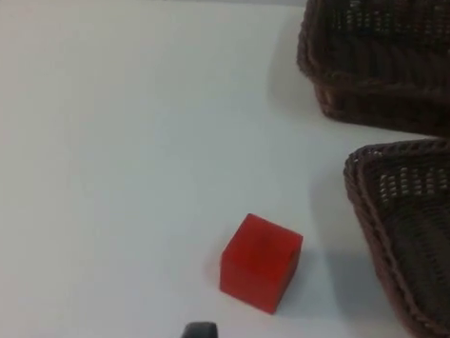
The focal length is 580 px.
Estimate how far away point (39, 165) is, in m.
0.555
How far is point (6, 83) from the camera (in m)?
0.630
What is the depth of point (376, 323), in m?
0.462
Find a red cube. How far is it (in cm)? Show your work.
Location: (260, 259)
Opposite edges: (241, 299), (276, 225)
Apparent size = √((276 − 241)² + (299 − 225)²) = 82 px
Actual size ≈ 6.5 cm
Distance from the camera = focal length × actual size / apparent size = 580 × 6.5 / 82 = 46.0 cm
